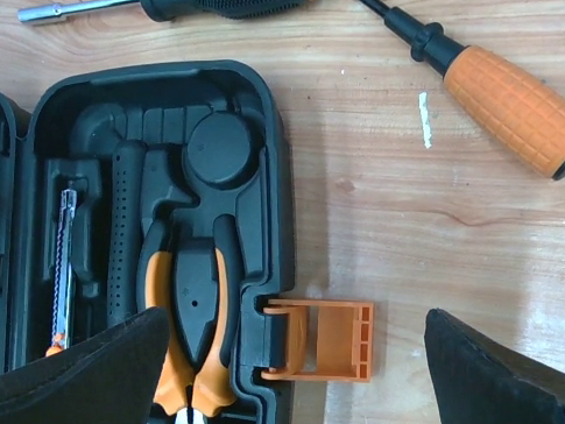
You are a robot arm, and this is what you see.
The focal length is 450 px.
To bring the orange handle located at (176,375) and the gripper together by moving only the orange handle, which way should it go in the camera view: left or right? right
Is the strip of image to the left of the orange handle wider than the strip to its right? no
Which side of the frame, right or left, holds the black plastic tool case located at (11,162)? left
